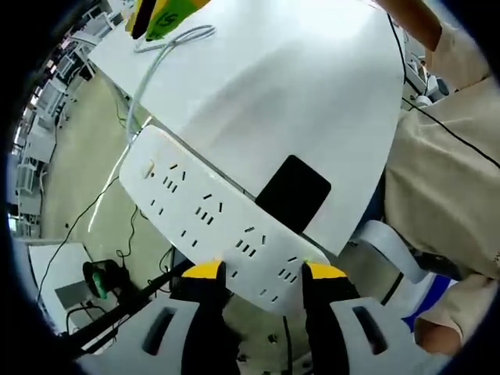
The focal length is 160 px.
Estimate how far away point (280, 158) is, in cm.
14.5
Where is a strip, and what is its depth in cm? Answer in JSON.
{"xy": [205, 215], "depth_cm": 12.4}
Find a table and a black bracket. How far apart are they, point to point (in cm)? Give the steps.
Table: at (297, 86), depth ~ 15.8 cm
Black bracket: at (293, 191), depth ~ 14.0 cm
Offset in the image plane ~ 12.0 cm
Depth offset = 15.8 - 14.0 = 1.8 cm
Distance = sqrt(offset in the image plane**2 + depth offset**2) = sqrt(12.0**2 + 1.8**2) = 12.1 cm
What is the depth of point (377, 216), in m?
0.286
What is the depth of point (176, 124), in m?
0.146
